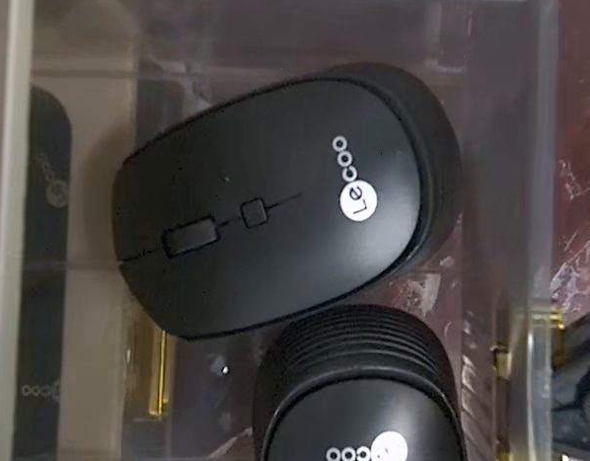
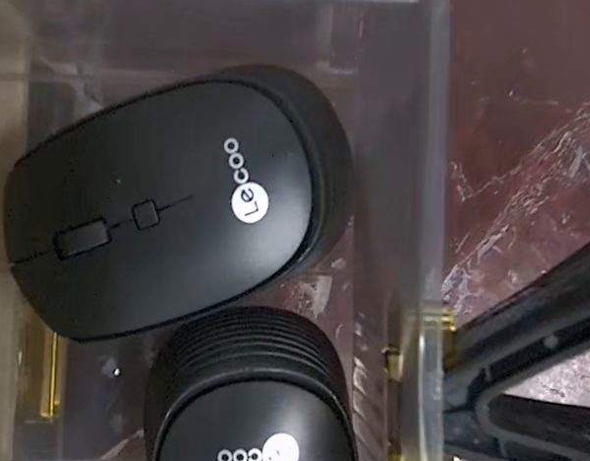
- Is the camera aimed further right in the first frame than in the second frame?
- No
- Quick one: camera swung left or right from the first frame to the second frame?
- Right
